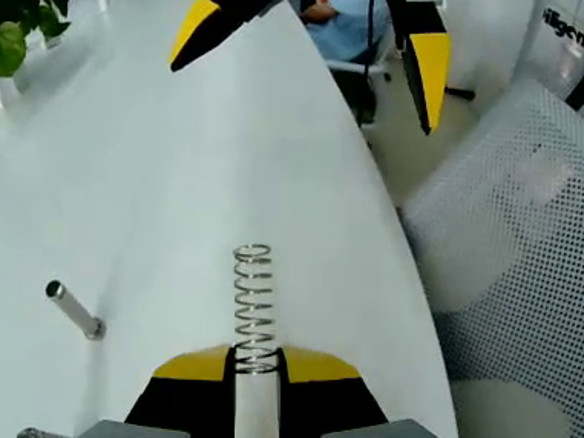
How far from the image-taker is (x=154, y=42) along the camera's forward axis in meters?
0.52

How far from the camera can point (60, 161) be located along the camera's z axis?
280 mm

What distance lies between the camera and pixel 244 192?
27.4 centimetres

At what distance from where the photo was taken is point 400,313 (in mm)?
214

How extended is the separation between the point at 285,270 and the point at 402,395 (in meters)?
0.12

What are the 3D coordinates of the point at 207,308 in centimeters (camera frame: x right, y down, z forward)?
(-5.4, 5.9, 20.3)

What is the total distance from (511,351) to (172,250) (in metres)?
0.26

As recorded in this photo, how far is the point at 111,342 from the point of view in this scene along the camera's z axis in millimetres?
176

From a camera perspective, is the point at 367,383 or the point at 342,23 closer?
the point at 367,383

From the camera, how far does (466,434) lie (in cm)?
17.6

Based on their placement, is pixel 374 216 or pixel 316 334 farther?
pixel 374 216

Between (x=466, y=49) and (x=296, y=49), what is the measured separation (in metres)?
2.24

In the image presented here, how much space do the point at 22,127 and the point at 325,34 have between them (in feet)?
2.90

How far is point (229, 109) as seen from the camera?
36.1 centimetres

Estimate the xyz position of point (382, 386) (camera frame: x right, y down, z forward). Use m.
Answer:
(0.059, 0.104, 0.180)

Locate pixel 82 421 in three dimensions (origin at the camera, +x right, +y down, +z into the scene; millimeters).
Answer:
(-122, 126, 138)

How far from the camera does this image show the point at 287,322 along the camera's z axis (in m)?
0.20

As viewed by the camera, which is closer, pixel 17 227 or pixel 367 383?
pixel 367 383

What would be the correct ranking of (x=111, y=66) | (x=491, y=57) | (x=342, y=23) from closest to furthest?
(x=111, y=66)
(x=342, y=23)
(x=491, y=57)

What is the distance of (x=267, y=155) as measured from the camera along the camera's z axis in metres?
0.31

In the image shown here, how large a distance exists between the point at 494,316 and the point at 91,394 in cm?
27.4

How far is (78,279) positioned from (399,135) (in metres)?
1.90

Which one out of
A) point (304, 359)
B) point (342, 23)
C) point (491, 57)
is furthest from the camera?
point (491, 57)
